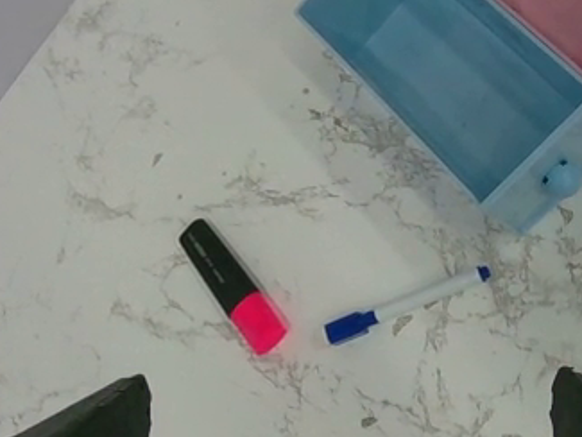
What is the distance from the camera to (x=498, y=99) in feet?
1.347

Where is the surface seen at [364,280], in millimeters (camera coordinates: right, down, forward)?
(46, 38, 430)

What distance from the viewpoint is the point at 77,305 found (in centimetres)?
54.2

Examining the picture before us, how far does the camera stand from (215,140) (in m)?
0.510

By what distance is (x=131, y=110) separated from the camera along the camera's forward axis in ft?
1.823

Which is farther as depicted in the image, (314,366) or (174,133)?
(174,133)

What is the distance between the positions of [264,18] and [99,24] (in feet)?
0.511

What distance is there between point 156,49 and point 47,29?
11.9cm

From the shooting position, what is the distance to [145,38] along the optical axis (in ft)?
1.852

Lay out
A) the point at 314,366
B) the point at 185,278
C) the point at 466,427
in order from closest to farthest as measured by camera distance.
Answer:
the point at 466,427
the point at 314,366
the point at 185,278

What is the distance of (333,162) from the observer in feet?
1.509

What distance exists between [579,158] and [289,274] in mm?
195

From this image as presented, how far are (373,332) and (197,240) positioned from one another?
138mm

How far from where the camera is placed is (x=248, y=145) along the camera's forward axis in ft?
1.628

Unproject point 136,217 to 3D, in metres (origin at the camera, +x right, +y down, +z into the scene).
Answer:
(-0.112, 0.001, 0.532)

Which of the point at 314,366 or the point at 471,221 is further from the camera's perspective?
the point at 314,366

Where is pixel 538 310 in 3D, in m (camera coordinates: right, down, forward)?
(0.137, 0.051, 0.375)

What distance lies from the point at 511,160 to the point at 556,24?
8.2 cm

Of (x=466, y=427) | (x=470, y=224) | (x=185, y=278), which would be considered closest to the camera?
(x=466, y=427)

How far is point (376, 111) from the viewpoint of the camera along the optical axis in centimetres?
45.3

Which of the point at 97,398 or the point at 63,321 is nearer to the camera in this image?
the point at 97,398

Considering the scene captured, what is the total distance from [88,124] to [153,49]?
0.078 metres

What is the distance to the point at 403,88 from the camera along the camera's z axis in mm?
443
